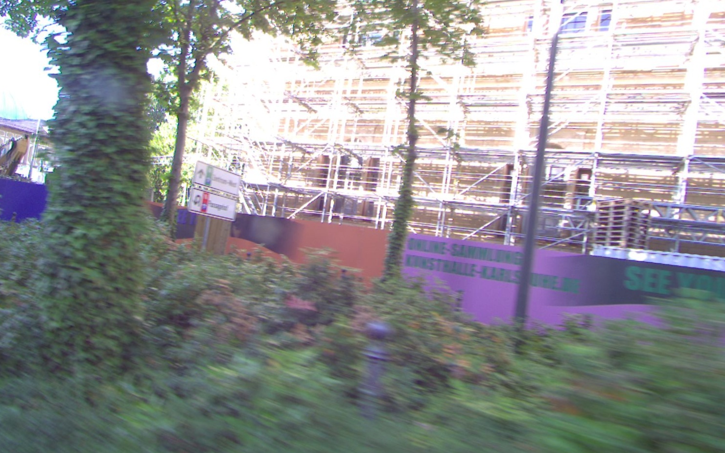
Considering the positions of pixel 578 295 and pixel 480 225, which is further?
pixel 480 225

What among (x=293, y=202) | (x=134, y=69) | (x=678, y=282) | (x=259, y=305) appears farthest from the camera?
(x=293, y=202)

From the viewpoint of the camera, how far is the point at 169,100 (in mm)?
11070

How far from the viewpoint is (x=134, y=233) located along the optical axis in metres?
3.31

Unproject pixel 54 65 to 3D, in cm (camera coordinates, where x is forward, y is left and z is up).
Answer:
(333, 223, 112)

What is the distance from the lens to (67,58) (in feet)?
11.1

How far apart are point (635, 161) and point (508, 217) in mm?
5102

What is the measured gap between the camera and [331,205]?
21.2m

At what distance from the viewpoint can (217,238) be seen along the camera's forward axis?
477 inches

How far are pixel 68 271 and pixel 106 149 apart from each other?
33.8 inches

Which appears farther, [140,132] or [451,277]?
[451,277]

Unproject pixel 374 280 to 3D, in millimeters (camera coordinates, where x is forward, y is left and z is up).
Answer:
(8403, -193, -900)

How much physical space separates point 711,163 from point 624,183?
2.86 m

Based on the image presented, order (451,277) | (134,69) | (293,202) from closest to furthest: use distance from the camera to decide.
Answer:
(134,69) → (451,277) → (293,202)

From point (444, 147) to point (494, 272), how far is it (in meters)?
10.2

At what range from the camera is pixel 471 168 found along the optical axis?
21253 millimetres

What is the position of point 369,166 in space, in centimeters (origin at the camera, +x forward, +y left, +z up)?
(2341, -31, 280)

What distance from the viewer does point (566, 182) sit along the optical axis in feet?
66.5

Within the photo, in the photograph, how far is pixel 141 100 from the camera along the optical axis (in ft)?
11.5

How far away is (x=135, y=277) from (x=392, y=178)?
19.6m

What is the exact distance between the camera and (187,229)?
1257cm

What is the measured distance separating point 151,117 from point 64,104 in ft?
2.03

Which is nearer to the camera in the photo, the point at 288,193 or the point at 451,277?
the point at 451,277
